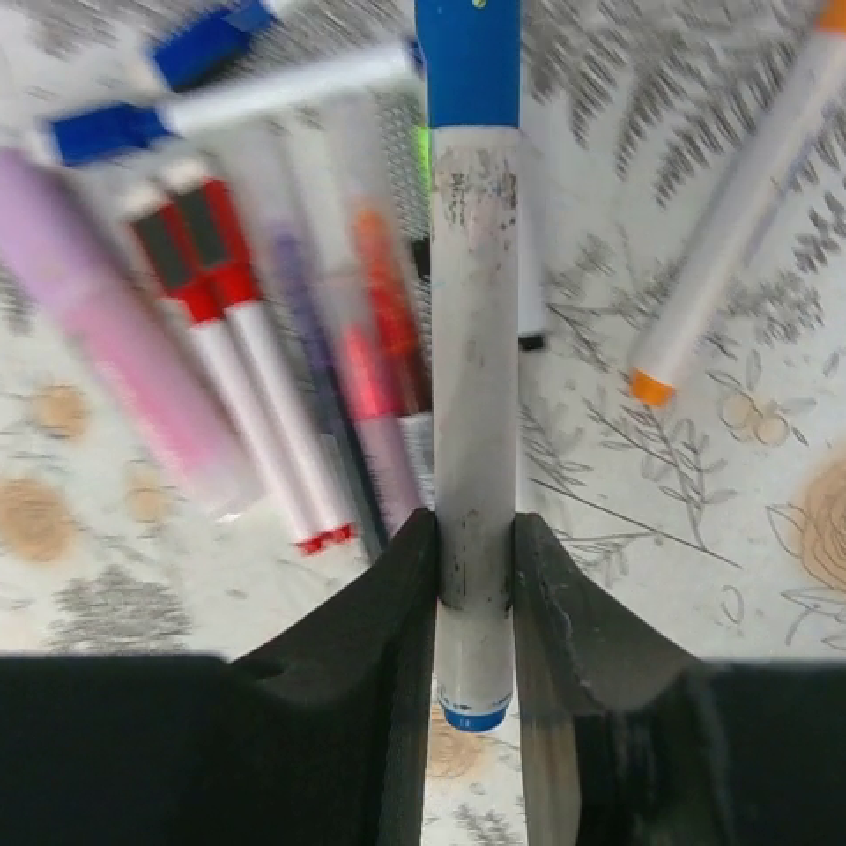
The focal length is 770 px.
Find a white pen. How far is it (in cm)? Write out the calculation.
Pixel: (730, 230)
Edge pixels: (725, 179), (776, 207)
Apparent size = sqrt((776 - 725)^2 + (207 - 179)^2) = 58 px
True size ≈ 1.4 cm
Distance from the camera = focal length * true size / apparent size = 770 * 1.4 / 58 = 18.6 cm
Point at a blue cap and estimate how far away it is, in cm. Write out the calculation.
Pixel: (113, 131)
Edge pixels: (56, 145), (160, 118)
Apparent size = sqrt((160 - 56)^2 + (145 - 118)^2) = 107 px
True size ≈ 2.9 cm
Distance from the camera = focal length * true size / apparent size = 770 * 2.9 / 107 = 20.9 cm
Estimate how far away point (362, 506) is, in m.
0.214
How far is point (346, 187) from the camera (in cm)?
20.2
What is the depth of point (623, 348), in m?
0.200
